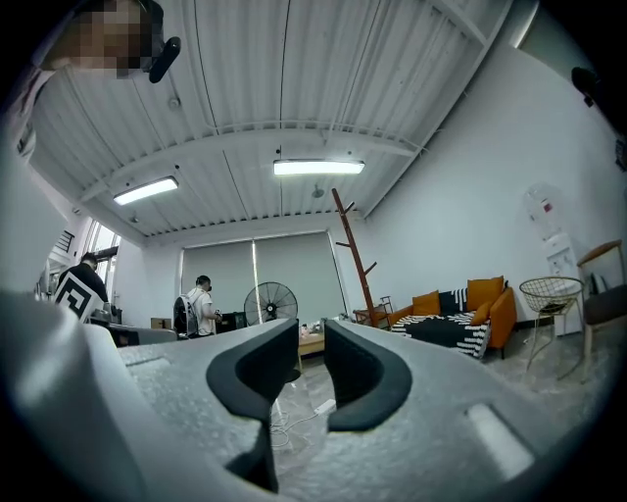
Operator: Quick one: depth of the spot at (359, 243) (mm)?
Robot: Approx. 3246 mm
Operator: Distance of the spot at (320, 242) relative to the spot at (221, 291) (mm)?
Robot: Approx. 2376 mm
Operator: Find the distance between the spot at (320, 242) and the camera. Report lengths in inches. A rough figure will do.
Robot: Approx. 133 in
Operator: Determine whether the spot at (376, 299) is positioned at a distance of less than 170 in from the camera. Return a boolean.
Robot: True
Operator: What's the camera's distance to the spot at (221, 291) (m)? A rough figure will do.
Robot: Approx. 2.68 m
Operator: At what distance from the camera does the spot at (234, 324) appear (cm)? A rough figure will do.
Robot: Approx. 202 cm
